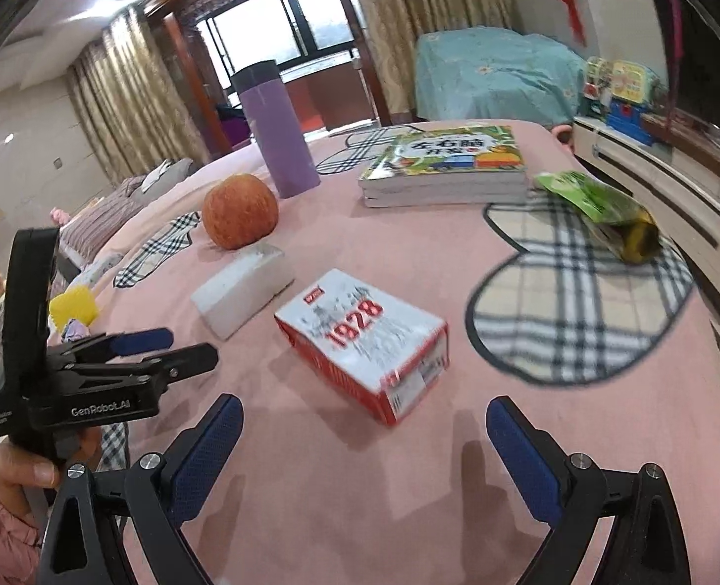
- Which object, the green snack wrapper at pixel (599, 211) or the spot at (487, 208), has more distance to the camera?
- the spot at (487, 208)
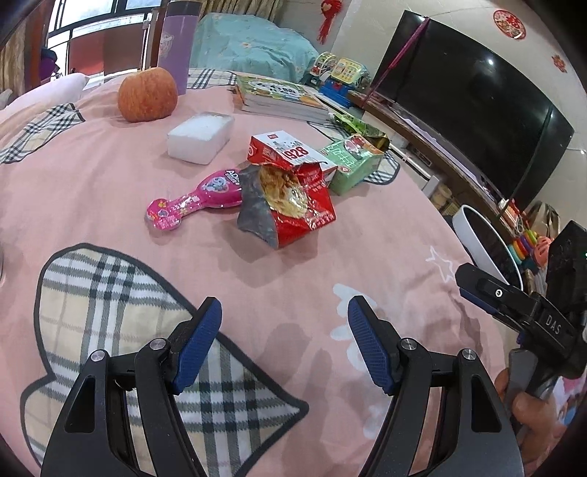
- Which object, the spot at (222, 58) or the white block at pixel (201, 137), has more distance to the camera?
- the spot at (222, 58)
